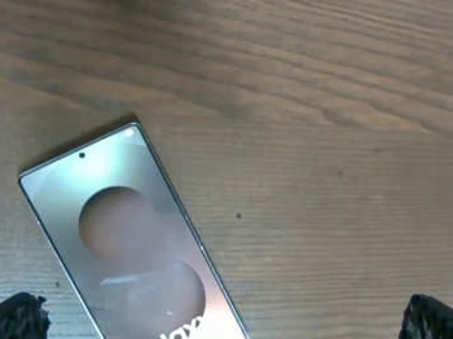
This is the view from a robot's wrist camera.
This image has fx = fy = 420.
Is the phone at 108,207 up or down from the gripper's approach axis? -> Down.
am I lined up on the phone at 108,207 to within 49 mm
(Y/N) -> N.
